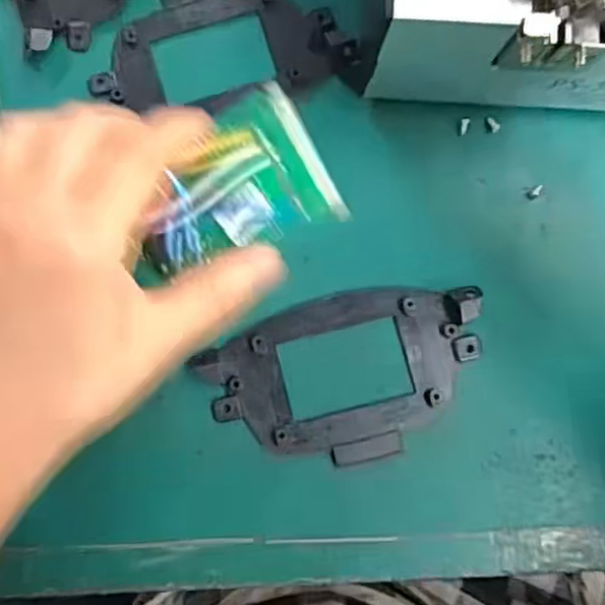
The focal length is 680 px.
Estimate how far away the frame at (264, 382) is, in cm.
29.8
